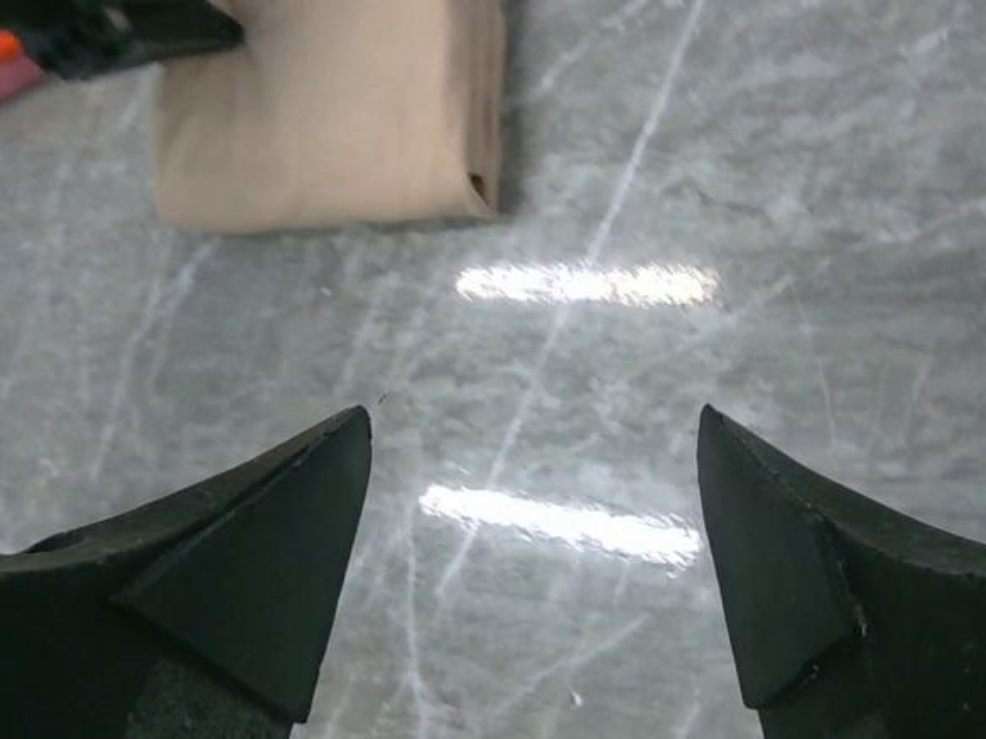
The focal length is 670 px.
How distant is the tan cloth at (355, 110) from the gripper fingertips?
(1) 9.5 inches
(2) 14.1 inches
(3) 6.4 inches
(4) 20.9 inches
(1)
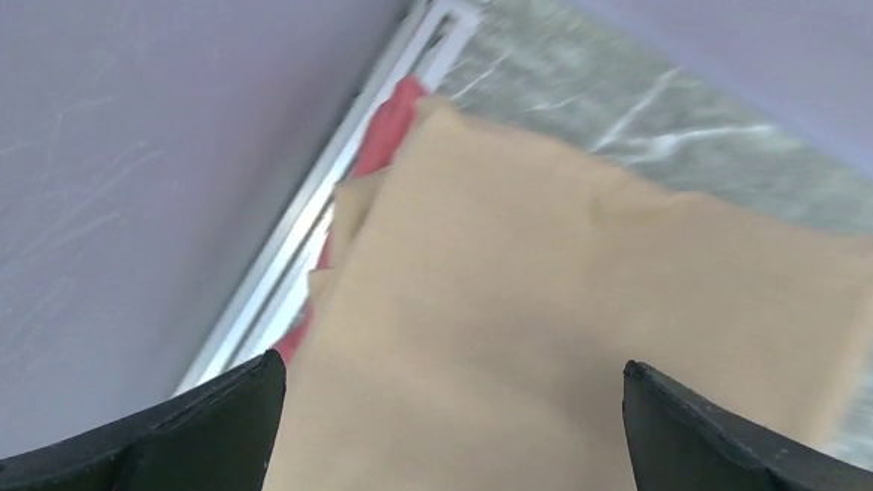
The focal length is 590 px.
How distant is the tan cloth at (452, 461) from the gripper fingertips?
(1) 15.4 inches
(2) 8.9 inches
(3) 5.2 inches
(3)
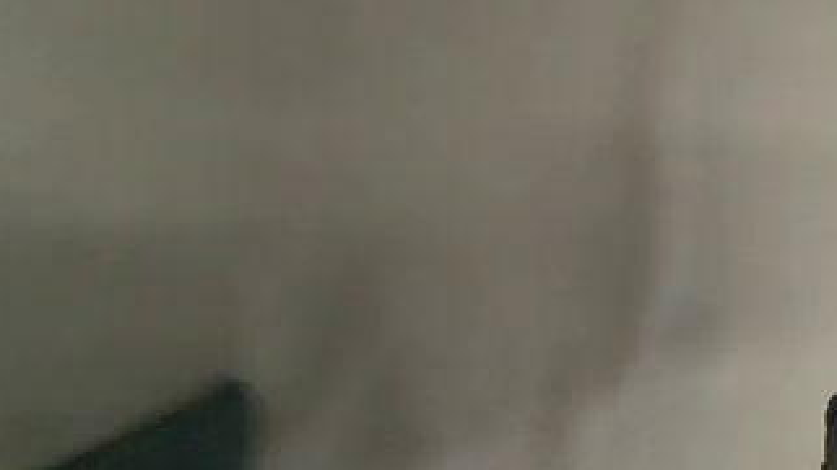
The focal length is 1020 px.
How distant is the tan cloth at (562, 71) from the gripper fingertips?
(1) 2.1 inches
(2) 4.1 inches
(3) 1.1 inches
(1)
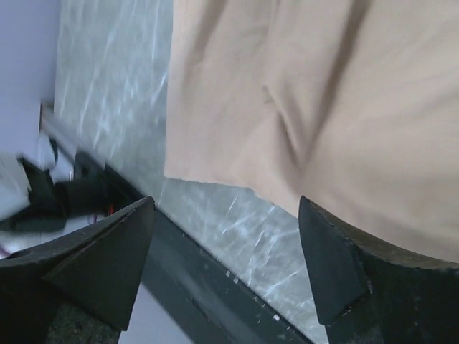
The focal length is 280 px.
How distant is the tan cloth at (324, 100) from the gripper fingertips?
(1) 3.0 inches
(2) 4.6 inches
(2)
